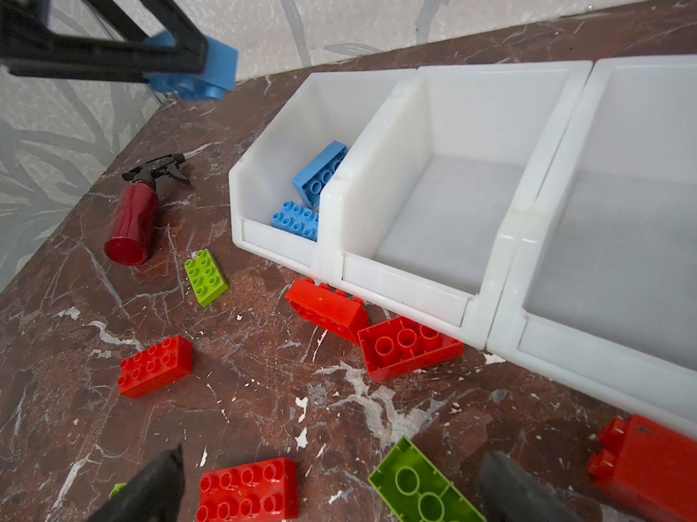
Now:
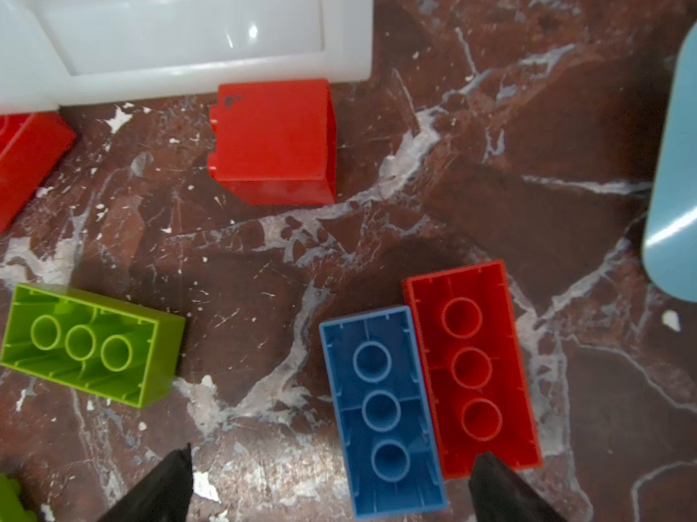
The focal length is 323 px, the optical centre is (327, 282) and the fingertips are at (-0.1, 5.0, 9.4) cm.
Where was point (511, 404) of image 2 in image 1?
out of view
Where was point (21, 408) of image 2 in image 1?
[332, 503]
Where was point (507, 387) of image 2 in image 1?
out of view
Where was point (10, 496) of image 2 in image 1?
out of view
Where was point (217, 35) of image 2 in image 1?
[651, 387]
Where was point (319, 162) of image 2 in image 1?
out of view
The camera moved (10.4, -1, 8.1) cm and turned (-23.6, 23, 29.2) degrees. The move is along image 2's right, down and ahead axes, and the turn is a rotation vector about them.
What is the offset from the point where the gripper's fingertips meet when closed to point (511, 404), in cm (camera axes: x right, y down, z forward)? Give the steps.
Same point in image 1: out of view, so can't triangulate
Depth by eye ≈ 10.7 cm
Right of the camera ≈ 6.1 cm
Down from the camera ≈ 3.8 cm
From the fingertips = (right, down, depth) - fingertips = (6.1, 3.8, 10.7) - (-0.1, 5.0, 9.4) = (6.2, -1.2, 1.3) cm
Would the fingertips close on that exact spot? no
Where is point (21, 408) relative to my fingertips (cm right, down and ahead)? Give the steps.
Same point in image 1: (332, 503)
Lens distortion: small
Without the rotation = (332, 503) rotated by (23.6, -23, -29.2) degrees = (275, 354)
Disparity in x = 275 - 21 = 254 px
Pixels from centre = 275 - 327 = -52 px
Depth = (focal length × move right - pixels from centre × move ahead) / disparity = (323 × 10.4 - (-52) × 8.1) / 254 = (3359.2 - (-421.2)) / 254 = 3780.4 / 254 = 14.9 cm
Right of the camera ≈ -14.1 cm
Down from the camera ≈ 5.5 cm
From the fingertips = (right, down, depth) - fingertips = (-14.1, 5.5, 14.9) - (-0.1, 5.0, 9.4) = (-14.0, 0.5, 5.5) cm
Would the fingertips close on that exact spot? no
